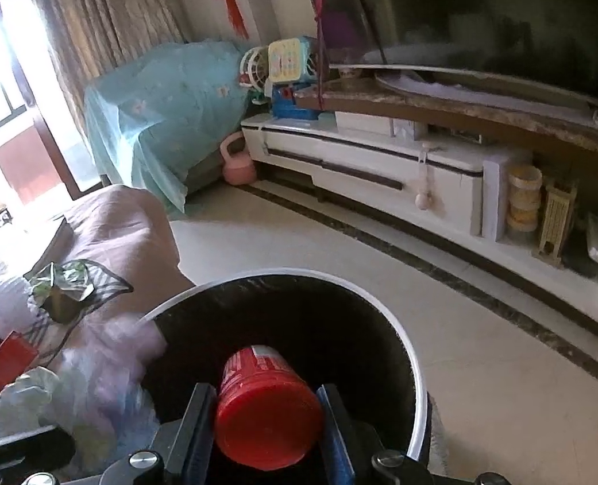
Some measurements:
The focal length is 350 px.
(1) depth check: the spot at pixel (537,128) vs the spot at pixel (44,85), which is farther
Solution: spot at pixel (44,85)
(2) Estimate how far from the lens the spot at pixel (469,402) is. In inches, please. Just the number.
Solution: 23.8
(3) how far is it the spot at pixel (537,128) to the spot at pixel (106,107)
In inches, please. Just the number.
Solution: 77.0
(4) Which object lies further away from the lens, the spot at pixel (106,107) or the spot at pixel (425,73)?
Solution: spot at pixel (106,107)
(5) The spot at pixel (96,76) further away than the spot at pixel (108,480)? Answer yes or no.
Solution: yes
